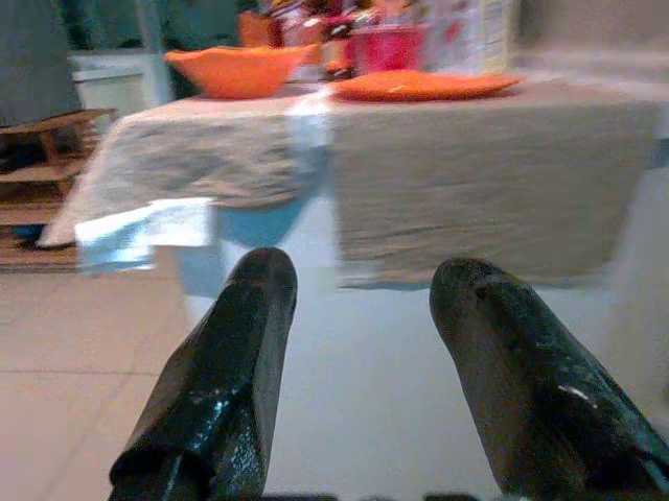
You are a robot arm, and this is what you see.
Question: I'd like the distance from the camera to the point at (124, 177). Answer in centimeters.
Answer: 43.6 cm

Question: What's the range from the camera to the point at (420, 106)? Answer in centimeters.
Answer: 40.5 cm

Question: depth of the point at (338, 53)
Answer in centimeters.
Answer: 74.2 cm

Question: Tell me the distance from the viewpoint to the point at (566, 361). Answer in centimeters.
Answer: 6.1 cm

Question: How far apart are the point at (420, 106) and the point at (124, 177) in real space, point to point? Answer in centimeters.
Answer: 30.5 cm

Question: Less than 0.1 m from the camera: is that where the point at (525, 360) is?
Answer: yes

